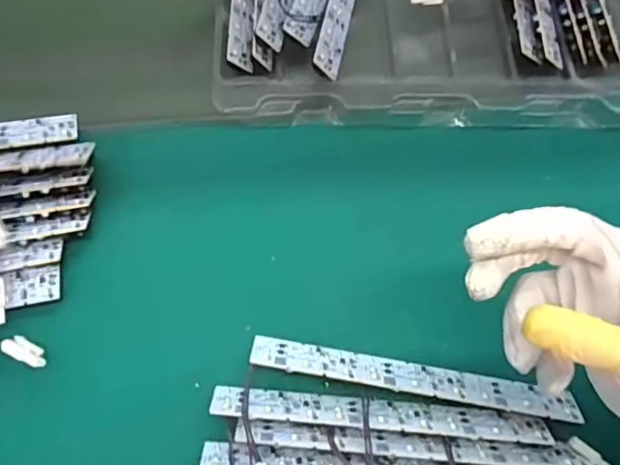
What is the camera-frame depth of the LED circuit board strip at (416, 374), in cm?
33.5
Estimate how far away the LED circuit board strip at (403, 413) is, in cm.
32.6
